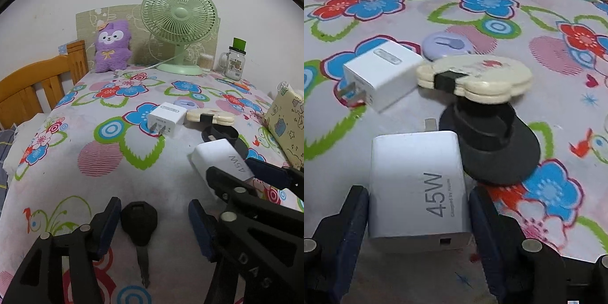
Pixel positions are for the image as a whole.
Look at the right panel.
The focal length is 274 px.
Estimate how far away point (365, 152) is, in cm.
16.6
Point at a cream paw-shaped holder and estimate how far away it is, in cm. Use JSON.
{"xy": [474, 80], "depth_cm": 15.9}
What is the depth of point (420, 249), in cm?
11.7
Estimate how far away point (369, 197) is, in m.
0.114
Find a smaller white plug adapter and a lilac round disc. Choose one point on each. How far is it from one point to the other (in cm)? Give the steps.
Smaller white plug adapter: pixel (382, 74), depth ≈ 17.9 cm
Lilac round disc: pixel (448, 43), depth ≈ 22.7 cm
Difference across the image ≈ 6.1 cm
Depth difference = 22.7 - 17.9 = 4.8 cm
Distance = √(difference across the image² + depth difference²) = √(6.1² + 4.8²) = 7.8 cm
